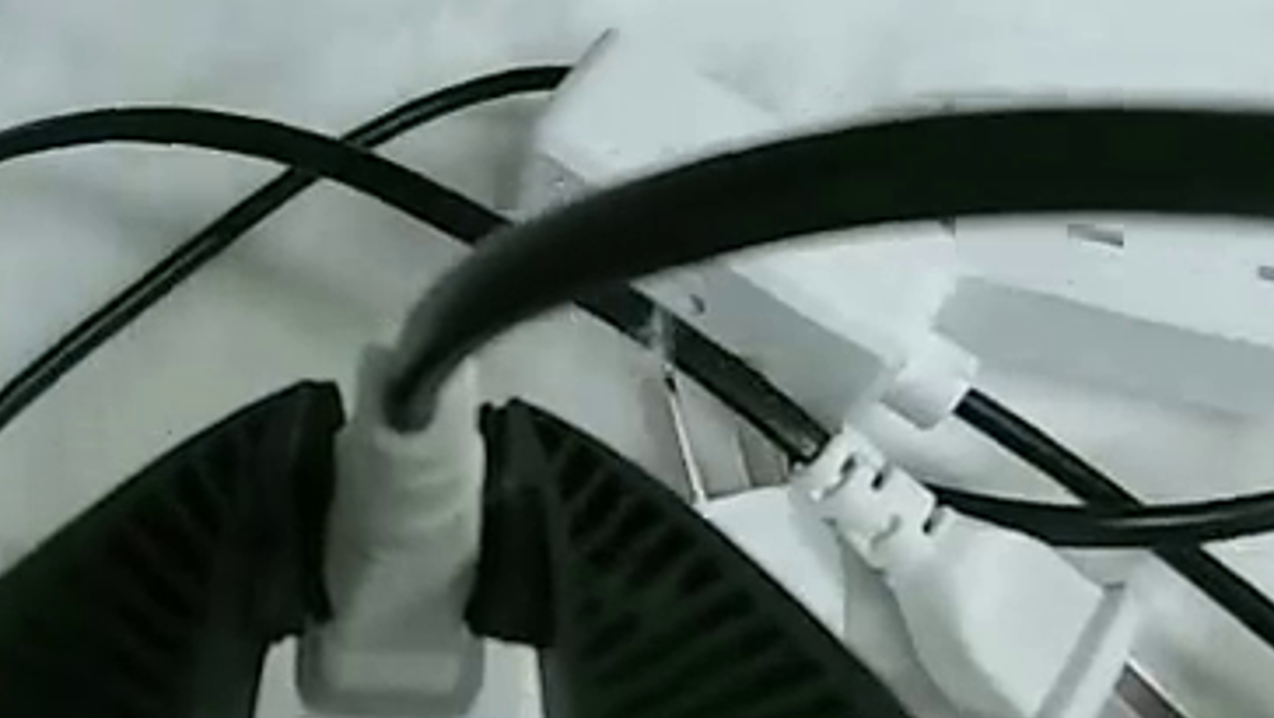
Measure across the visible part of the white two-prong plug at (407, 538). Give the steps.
True size ≈ 1.2 cm
Edge pixels: (328, 524), (476, 552)
Size in the image = √((476 − 328)² + (552 − 524)²) = 151 px
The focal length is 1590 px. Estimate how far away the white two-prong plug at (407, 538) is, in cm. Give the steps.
Depth = focal length × true size ÷ size in the image = 1590 × 1.2 ÷ 151 = 12.6 cm
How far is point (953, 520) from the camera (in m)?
0.18
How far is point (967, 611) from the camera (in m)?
0.18
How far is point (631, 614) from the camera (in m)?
0.10
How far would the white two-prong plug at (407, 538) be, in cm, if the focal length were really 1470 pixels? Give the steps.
Depth = focal length × true size ÷ size in the image = 1470 × 1.2 ÷ 151 = 11.7 cm
